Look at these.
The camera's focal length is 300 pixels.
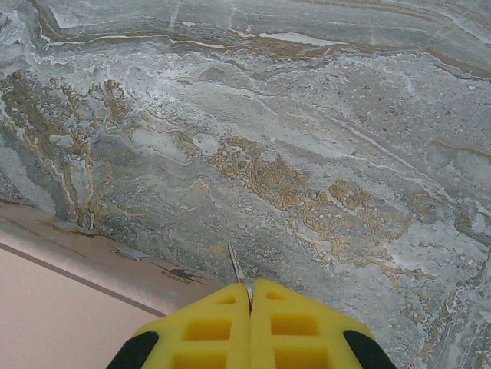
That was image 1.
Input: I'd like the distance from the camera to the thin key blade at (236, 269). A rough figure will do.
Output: Depth: 17 centimeters.
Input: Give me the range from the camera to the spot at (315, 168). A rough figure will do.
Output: I'd estimate 18 centimeters.
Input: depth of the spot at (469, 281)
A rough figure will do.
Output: 17 centimeters or so.
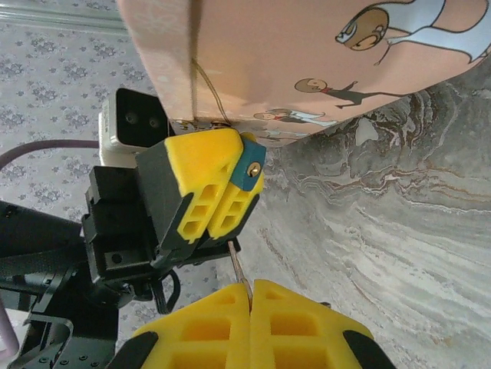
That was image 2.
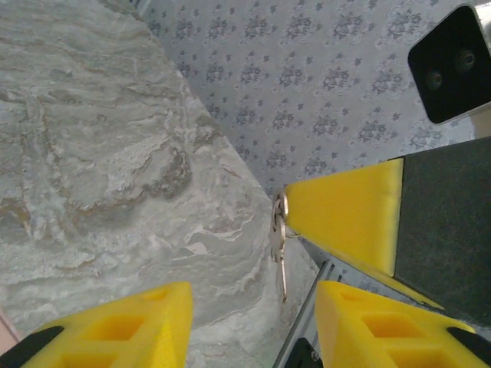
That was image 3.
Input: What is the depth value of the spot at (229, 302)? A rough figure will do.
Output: 44 centimeters, roughly.
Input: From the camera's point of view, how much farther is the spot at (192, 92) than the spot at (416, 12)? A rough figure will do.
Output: 16 centimeters more distance.
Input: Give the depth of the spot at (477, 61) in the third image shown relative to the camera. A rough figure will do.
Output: The camera is 12 centimeters from the spot at (477, 61) in the third image shown.
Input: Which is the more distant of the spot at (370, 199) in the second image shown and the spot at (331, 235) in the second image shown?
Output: It's the spot at (331, 235) in the second image shown.
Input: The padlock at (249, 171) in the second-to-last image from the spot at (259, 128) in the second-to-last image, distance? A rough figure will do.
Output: Around 3 centimeters, point to point.
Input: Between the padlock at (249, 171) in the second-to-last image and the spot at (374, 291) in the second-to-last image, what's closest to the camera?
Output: The padlock at (249, 171) in the second-to-last image, I think.
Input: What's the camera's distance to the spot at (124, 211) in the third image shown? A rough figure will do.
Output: About 39 centimeters from the camera.
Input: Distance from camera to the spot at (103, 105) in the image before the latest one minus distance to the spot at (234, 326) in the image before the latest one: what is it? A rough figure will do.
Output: The spot at (103, 105) in the image before the latest one sits 15 centimeters further back.
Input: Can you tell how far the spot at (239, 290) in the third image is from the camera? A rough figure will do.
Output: Around 46 centimeters.
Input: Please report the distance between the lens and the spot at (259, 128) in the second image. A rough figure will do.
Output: The spot at (259, 128) in the second image sits about 17 centimeters away.
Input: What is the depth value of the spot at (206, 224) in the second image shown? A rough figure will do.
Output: 17 centimeters from the camera.
